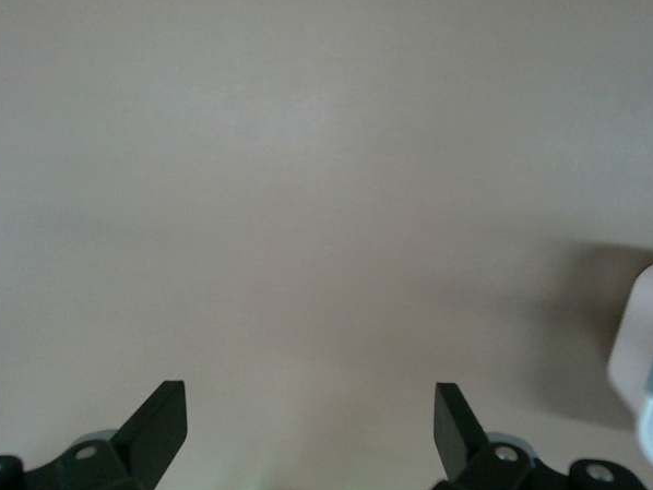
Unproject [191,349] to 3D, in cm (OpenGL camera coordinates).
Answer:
(-21.5, -16.7, -67.7)

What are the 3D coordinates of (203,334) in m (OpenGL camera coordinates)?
(-0.193, -0.141, -0.668)

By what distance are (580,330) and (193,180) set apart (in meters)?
0.585

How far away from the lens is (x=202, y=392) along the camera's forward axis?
689 millimetres

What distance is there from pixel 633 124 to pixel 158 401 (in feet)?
1.996

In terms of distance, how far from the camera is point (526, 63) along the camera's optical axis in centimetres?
51.9

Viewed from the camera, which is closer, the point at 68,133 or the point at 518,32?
the point at 518,32

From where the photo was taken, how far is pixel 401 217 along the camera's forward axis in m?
0.582

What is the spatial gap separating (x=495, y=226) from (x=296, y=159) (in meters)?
0.286

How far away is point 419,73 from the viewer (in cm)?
54.3

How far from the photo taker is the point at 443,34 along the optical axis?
52.9 cm

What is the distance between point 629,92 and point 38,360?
0.975m

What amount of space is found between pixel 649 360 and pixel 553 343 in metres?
0.140

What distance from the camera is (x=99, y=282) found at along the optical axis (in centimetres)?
68.2

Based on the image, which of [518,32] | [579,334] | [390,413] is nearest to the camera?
[518,32]

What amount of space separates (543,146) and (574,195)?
77 millimetres

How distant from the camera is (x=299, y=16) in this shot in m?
0.555

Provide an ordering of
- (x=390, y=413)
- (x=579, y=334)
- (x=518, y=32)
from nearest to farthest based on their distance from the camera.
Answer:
(x=518, y=32), (x=579, y=334), (x=390, y=413)

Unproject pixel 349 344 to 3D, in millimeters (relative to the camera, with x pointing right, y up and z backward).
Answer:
(35, -148, -630)

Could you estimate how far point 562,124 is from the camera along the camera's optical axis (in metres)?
0.525

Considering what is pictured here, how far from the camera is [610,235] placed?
0.540 m

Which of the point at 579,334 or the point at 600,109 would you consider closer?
the point at 600,109

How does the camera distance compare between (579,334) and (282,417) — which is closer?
(579,334)
